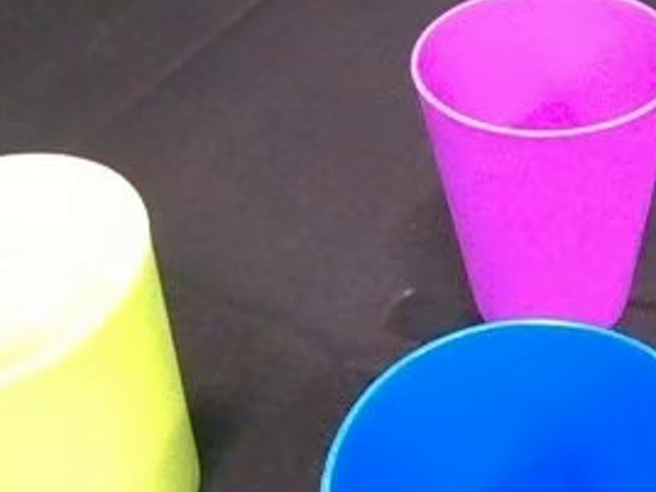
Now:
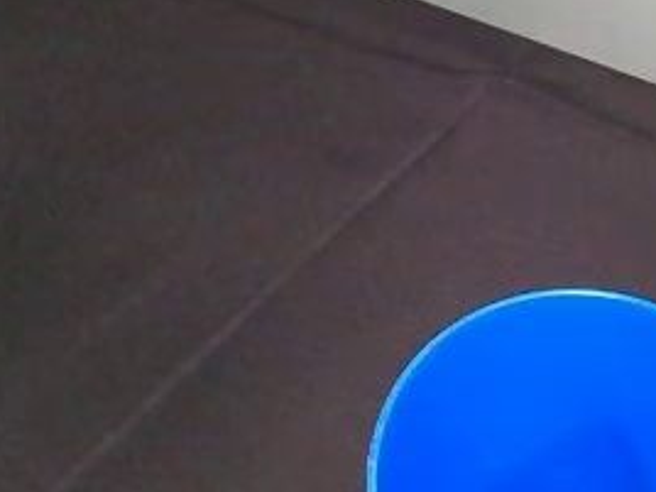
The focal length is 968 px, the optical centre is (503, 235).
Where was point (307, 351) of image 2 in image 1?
[305, 27]
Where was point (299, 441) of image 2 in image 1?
[309, 80]
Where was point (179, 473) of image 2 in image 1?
[206, 107]
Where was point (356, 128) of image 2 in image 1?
out of view
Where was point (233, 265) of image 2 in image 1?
out of view
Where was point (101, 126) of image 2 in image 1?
out of view
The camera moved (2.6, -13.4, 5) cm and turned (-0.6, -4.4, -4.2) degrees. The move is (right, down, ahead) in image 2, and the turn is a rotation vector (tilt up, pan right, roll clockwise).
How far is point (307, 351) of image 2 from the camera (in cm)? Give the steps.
Same point in image 1: (305, 27)
Lens distortion: small
Without the rotation = (305, 27) rotated by (0.6, 4.4, 4.2) degrees = (397, 8)
Shift in y = 8 - 351 = -343 px
Pixels from centre = 8 - 235 = -227 px
Depth = (focal length * move down - pixels from centre * move ahead) / shift = (968 * (-13.4) - (-227) * 5) / (-343) = (-12971.2 - (-1135)) / (-343) = -11836.2 / (-343) = 34.5 cm
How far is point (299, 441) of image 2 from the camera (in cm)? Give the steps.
Same point in image 1: (309, 80)
Lens distortion: small
Without the rotation = (309, 80) rotated by (0.6, 4.4, 4.2) degrees = (397, 61)
Shift in y = 61 - 441 = -380 px
Pixels from centre = 61 - 235 = -174 px
Depth = (focal length * move down - pixels from centre * move ahead) / shift = (968 * (-13.4) - (-174) * 5) / (-380) = (-12971.2 - (-870)) / (-380) = -12101.2 / (-380) = 31.8 cm
